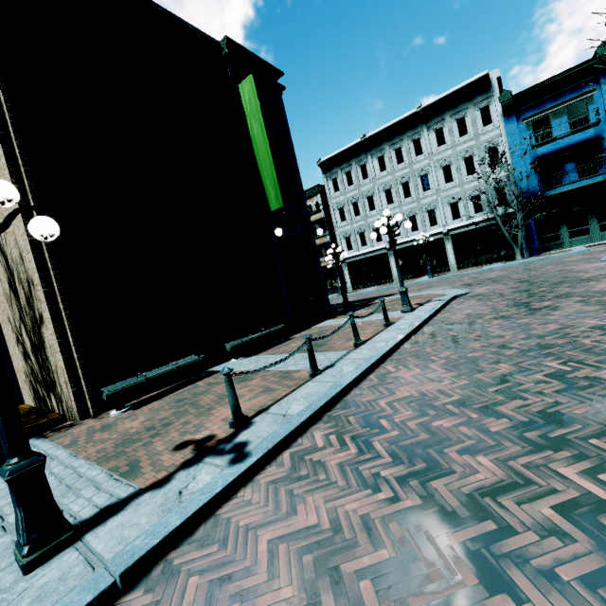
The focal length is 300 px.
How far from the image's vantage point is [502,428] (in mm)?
3184

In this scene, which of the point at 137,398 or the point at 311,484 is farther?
the point at 137,398

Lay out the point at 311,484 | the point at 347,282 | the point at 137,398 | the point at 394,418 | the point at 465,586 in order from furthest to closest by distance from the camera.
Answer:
the point at 347,282, the point at 137,398, the point at 394,418, the point at 311,484, the point at 465,586

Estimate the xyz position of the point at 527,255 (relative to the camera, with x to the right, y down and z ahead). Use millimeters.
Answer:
(16688, -3548, 22484)

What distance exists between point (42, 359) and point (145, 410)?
3.75m

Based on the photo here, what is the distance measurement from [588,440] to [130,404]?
26.8 feet

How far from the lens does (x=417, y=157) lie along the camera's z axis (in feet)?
84.0

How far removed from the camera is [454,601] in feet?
5.66

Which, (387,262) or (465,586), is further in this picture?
(387,262)

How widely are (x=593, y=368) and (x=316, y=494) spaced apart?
3.96 meters

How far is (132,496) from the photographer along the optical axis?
3287 millimetres

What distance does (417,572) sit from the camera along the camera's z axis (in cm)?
193

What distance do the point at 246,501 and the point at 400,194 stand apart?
2828cm

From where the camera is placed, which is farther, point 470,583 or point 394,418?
point 394,418

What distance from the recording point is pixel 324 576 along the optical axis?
2.05 meters

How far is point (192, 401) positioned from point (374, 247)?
84.0 feet

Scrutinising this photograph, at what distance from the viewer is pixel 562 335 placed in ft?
17.8

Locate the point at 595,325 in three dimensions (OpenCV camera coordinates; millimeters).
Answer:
(5351, 408, 5551)

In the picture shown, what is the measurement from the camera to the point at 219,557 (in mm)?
2406

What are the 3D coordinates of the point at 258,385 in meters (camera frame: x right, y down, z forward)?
(-0.92, 1.72, 6.30)

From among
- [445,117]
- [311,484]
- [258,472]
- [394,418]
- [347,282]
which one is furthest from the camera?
[347,282]

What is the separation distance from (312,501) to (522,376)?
341 centimetres

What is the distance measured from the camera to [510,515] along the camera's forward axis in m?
2.17
